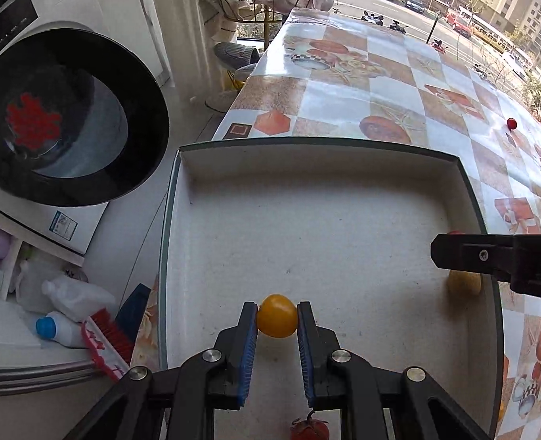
range to the point at (311,269) (m): 0.15
estimated depth of the point at (435,269) (m): 0.14
d(the point at (403,140), the point at (364,84)) (m): 0.09
dist the point at (435,269) to the point at (298,73) (m): 0.23
the point at (364,84) vs the point at (157,246) nearer camera: point at (364,84)
the point at (311,269)–the point at (157,246) distance (m): 0.70
